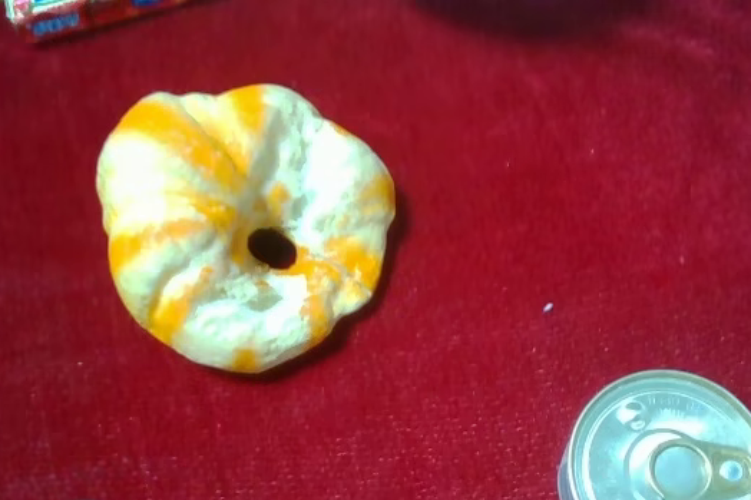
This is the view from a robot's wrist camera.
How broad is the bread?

4 inches

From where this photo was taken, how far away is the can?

11 inches

